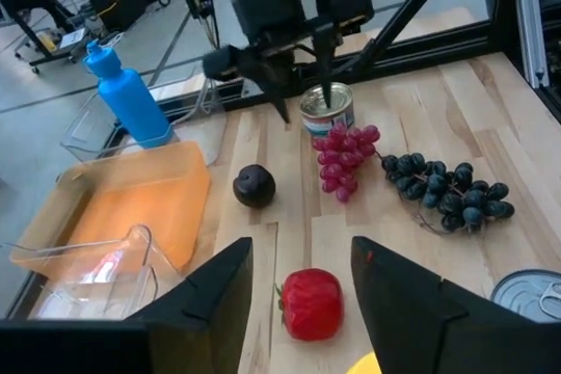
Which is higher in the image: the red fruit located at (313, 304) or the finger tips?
the finger tips

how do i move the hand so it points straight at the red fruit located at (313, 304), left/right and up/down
right 2.6 centimetres; down 14.6 centimetres

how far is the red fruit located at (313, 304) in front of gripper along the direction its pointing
~15.4 centimetres

